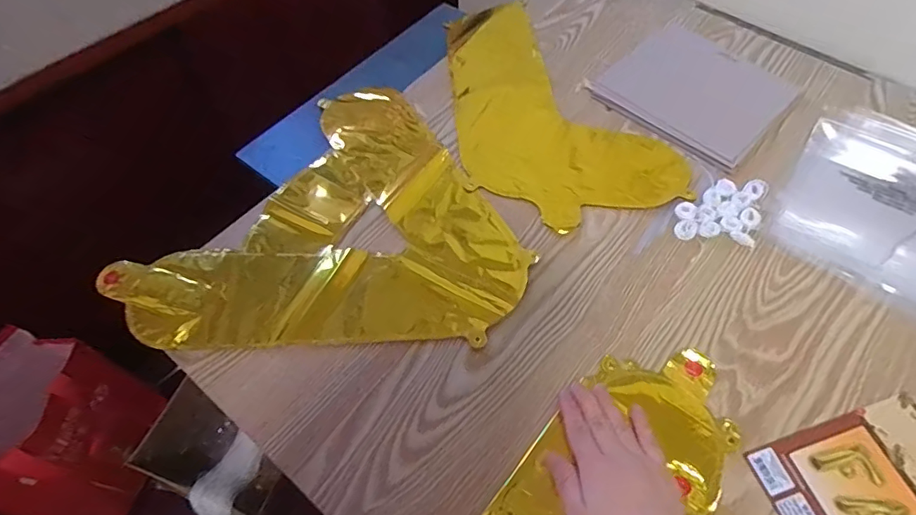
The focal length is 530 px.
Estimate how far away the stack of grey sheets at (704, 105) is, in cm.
65.1
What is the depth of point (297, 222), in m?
0.530
